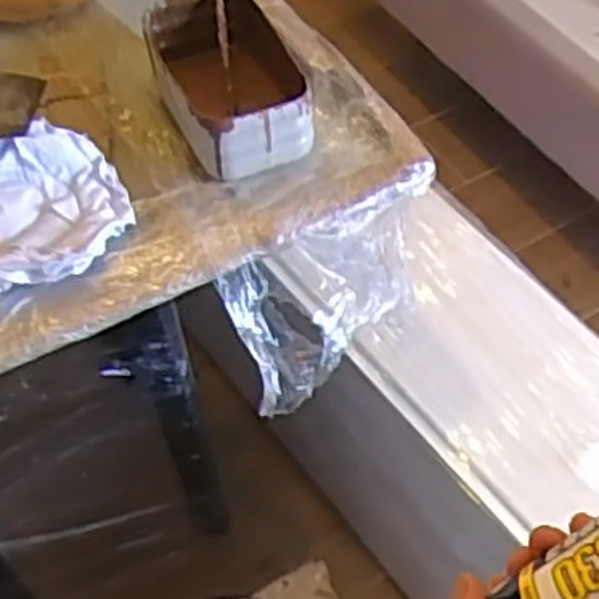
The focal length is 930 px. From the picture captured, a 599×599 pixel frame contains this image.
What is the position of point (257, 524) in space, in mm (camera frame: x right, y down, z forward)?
(-61, 325, 1330)

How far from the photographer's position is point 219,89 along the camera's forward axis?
35.90 inches

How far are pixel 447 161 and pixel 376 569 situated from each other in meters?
0.90

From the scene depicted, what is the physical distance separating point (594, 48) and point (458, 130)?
0.43 metres

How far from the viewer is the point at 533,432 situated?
98.7 cm

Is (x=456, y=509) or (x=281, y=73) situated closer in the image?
(x=281, y=73)

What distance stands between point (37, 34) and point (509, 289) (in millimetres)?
565

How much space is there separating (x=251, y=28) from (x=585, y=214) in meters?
1.06

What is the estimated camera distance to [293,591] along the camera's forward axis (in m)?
1.03

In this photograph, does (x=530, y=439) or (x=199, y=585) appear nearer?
(x=530, y=439)

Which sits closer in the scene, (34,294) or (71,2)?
(34,294)

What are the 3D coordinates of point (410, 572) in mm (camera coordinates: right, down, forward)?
(155, 386, 1275)

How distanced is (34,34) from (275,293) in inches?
14.98

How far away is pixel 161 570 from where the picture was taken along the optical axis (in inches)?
52.26

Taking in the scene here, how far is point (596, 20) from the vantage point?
5.294 feet

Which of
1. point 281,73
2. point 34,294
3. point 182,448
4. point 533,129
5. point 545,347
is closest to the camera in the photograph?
point 34,294

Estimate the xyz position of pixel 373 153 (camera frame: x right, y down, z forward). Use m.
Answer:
(0.067, -0.130, 0.847)

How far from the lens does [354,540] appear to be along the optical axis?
134.4cm

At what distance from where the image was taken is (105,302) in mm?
764

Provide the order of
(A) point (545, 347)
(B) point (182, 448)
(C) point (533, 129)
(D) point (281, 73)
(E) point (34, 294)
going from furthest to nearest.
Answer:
(C) point (533, 129), (B) point (182, 448), (A) point (545, 347), (D) point (281, 73), (E) point (34, 294)

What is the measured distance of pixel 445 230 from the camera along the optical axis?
1086mm

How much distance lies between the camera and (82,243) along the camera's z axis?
2.557ft

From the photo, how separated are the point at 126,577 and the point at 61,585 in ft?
0.28
